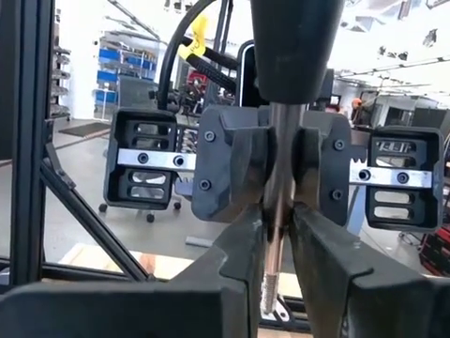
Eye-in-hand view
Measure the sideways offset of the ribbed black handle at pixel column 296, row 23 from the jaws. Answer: Right: 0.2 centimetres
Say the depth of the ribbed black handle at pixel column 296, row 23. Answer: 6.9 centimetres
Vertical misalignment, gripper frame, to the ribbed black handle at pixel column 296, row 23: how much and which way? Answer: Up: 6.2 centimetres
